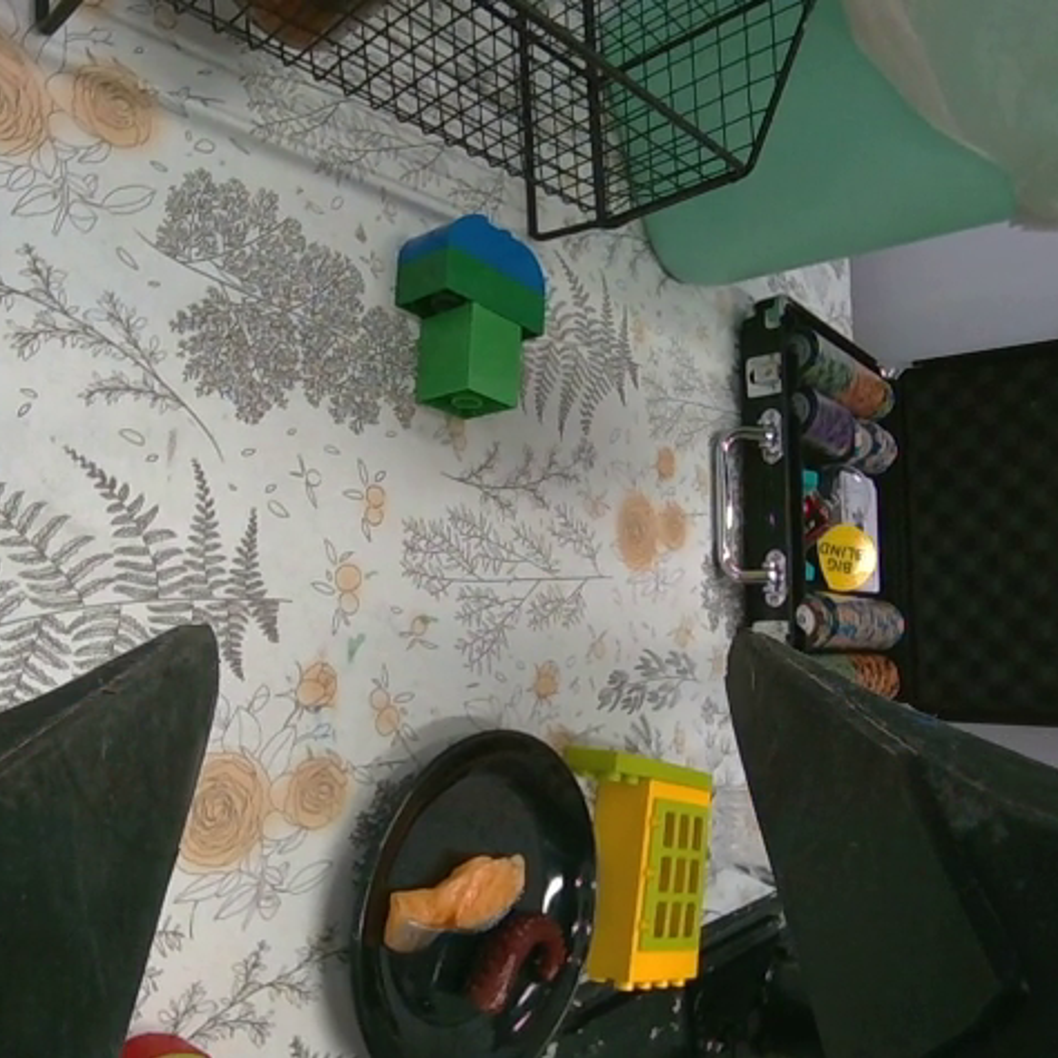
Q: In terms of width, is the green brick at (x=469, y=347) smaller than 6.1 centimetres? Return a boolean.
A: true
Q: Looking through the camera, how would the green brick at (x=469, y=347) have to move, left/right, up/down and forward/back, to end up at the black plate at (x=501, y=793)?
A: right 1.4 centimetres / down 19.3 centimetres / forward 3.1 centimetres
